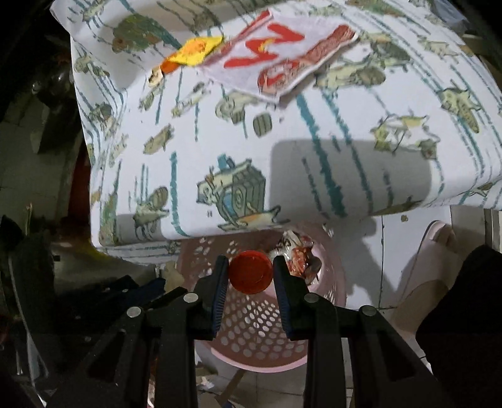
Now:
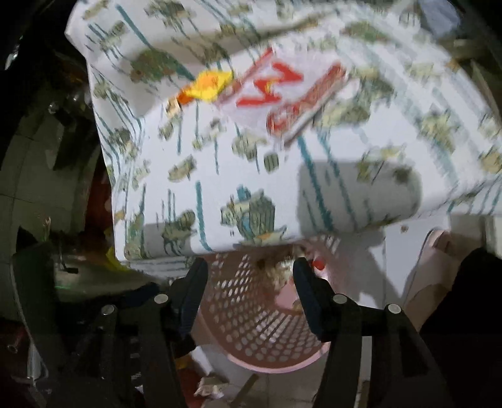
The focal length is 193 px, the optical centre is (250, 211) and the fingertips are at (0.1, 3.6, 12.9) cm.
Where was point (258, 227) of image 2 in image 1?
[243, 205]
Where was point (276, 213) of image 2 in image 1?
[267, 188]
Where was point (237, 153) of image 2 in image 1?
[221, 117]
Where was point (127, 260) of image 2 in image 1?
[102, 246]
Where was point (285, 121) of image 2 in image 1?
[281, 74]
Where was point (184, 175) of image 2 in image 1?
[159, 146]
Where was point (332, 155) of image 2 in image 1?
[340, 117]
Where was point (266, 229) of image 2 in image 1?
[253, 209]
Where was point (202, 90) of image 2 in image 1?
[188, 55]
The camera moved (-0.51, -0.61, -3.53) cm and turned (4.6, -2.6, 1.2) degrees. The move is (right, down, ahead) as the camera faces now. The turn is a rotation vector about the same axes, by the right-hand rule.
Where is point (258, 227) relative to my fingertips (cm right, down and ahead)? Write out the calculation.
In image 1: (243, 205)
Lens distortion: small
Corrected for the turn = (243, 205) rotated by (-4.6, 2.6, -1.2) degrees = (252, 221)
Shift in x = 252 − 258 = -6 px, too small to triangulate
Depth ≈ 14.6 cm
Right of the camera = (x − centre x) × depth / focal length = (258 − 250) × 14.6 / 193 = 0.6 cm
Down from the camera = (y − centre y) × depth / focal length = (227 − 211) × 14.6 / 193 = 1.2 cm
From the fingertips = (right, down, depth) − fingertips = (0.6, 1.2, 14.6) − (0.1, 3.6, 12.9) = (0.5, -2.4, 1.7) cm
Between the fingers? no
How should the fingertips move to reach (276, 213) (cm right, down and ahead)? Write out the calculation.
In image 1: (267, 188)
Lens distortion: small
Corrected for the turn = (267, 188) rotated by (-4.6, 2.6, -1.2) degrees = (275, 203)
Shift in y = 203 − 213 = -10 px
Pixels from centre = 203 − 211 = -8 px
Depth = (focal length × move down − pixels from centre × move ahead) / shift = (193 × (-0.61) − (-8) × (-3.53)) / (-10) = (-117.73 − 28.24) / (-10) = -145.97 / (-10) = 14.6 cm
Right of the camera = (x − centre x) × depth / focal length = (276 − 250) × 14.6 / 193 = 2.0 cm
Down from the camera = (y − centre y) × depth / focal length = (213 − 211) × 14.6 / 193 = 0.2 cm
From the fingertips = (right, down, depth) − fingertips = (2.0, 0.2, 14.6) − (0.1, 3.6, 12.9) = (1.9, -3.4, 1.7) cm
Between the fingers? no
